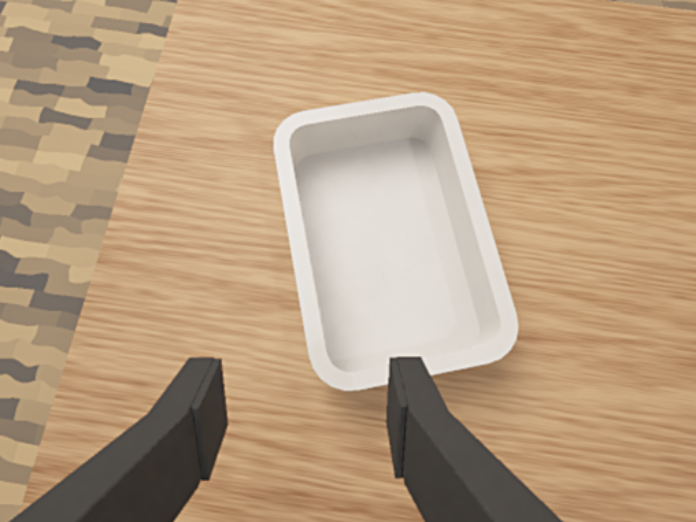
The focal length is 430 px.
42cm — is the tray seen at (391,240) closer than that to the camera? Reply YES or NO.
YES.
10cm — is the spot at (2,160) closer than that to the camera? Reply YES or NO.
NO.
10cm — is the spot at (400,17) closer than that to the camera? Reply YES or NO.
NO.
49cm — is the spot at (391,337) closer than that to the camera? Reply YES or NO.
YES.
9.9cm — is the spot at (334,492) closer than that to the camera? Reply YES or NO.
NO.
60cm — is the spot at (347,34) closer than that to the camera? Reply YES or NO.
YES.
